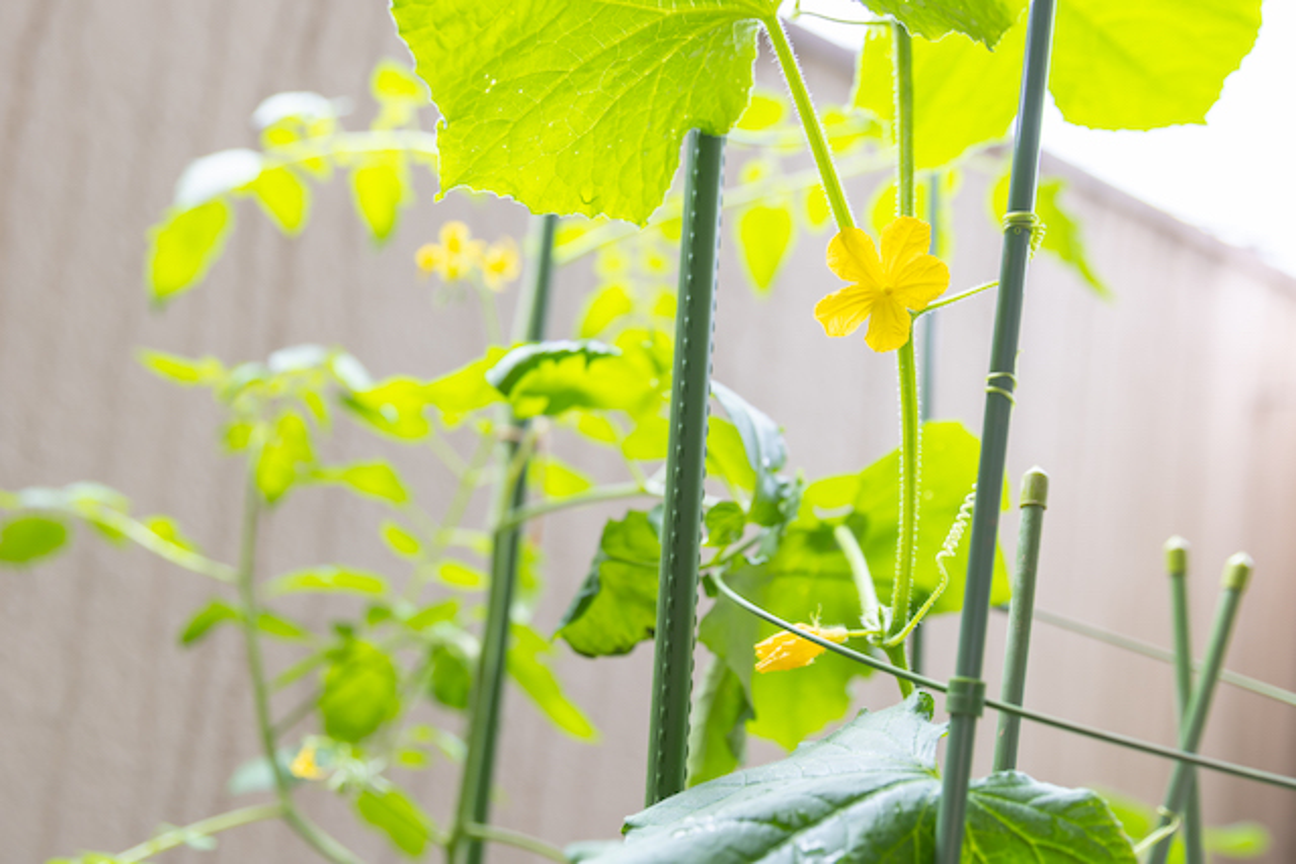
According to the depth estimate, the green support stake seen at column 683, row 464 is 56.5 cm from the camera.
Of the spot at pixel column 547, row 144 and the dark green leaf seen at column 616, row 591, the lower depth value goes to the spot at pixel column 547, row 144.
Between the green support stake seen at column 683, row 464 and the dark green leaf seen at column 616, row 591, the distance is 13.5 cm.
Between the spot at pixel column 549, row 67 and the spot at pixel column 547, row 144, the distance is 3.0 cm.
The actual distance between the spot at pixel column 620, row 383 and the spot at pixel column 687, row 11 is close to 24.2 cm.
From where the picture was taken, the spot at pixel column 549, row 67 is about 52.2 cm away.
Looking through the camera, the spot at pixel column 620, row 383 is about 72.6 cm away.
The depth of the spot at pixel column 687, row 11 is 52.2 cm.
